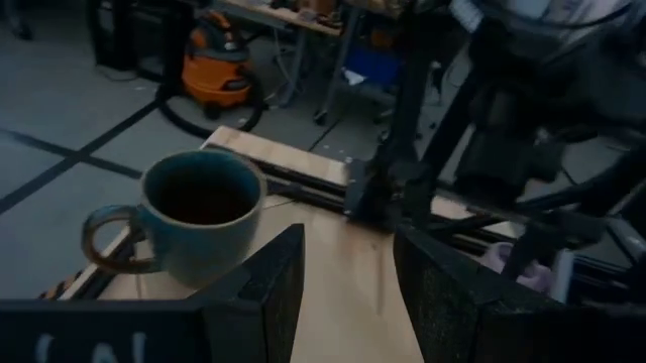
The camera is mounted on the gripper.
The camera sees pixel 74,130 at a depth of one hundred ninety-one centimetres.
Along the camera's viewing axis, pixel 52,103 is two hundred five centimetres out.
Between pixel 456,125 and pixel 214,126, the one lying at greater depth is pixel 214,126.
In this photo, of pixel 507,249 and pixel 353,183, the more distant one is pixel 353,183.
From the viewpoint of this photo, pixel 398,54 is two hundred fifty-one centimetres away.
